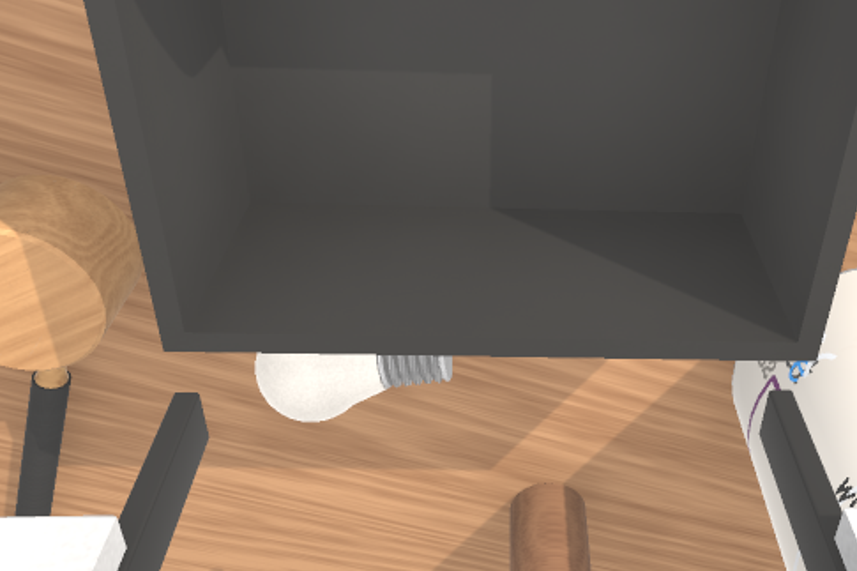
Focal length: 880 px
Query: How far away from the viewer does the bulb sit?
Result: around 220 millimeters
Query: Please find the distance between the pen and the gripper's fingertips.
Result: around 185 millimeters
Query: Gripper needs to go left or right to reach the cylinder @ (x=32, y=273)?
Result: left
Query: The distance from the gripper fingertips to the bin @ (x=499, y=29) is what?
Result: around 100 millimeters
Query: What side-to-side motion aligns the claw with the bulb?
Result: left: 40 millimeters
